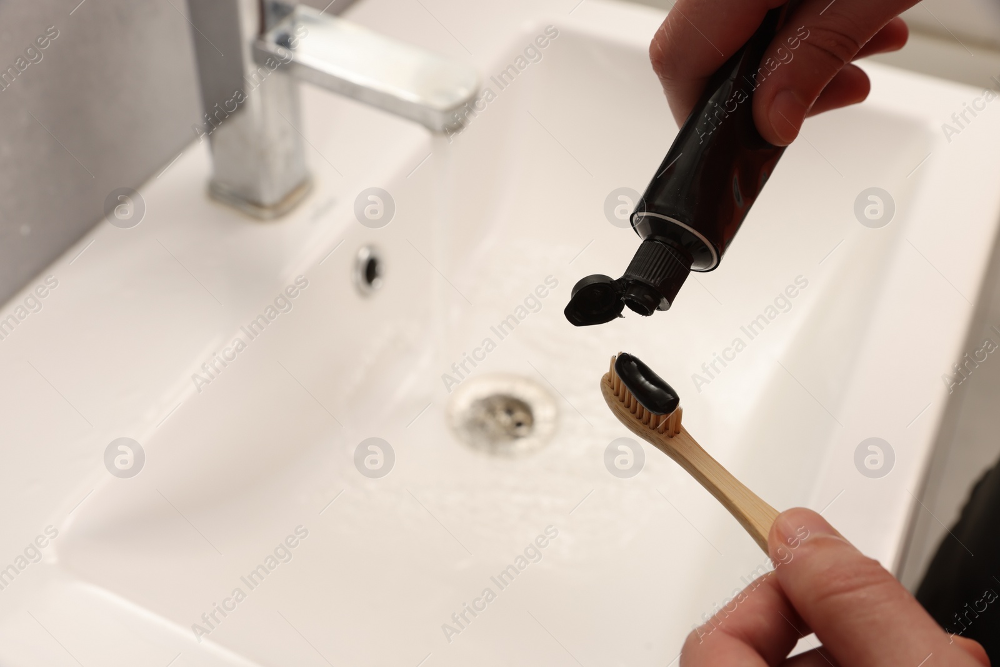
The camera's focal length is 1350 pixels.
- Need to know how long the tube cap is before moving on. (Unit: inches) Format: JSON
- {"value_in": 1.5}
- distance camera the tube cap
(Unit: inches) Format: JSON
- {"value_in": 15.1}
